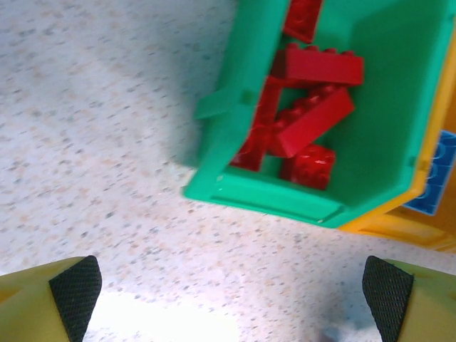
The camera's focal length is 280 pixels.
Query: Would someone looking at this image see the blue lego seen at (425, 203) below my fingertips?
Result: No.
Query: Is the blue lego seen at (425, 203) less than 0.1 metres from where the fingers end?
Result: No.
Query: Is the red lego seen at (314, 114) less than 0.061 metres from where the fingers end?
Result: No.
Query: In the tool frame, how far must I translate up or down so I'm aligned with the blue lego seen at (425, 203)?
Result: Down 0.046 metres.
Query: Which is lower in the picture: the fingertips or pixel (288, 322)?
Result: Pixel (288, 322).
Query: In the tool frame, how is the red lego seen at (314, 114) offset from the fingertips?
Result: Right 0.056 metres, up 0.021 metres, forward 0.121 metres.
